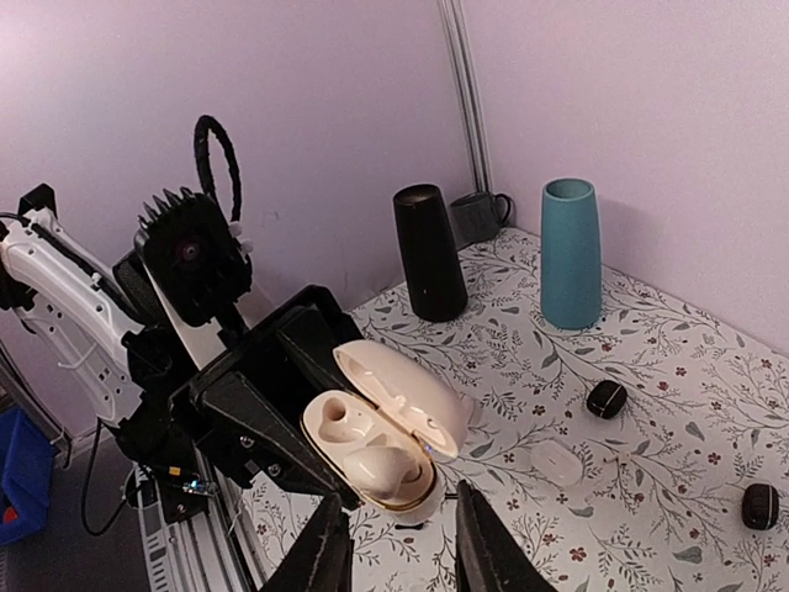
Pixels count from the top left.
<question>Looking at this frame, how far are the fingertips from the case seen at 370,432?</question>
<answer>3.3 centimetres</answer>
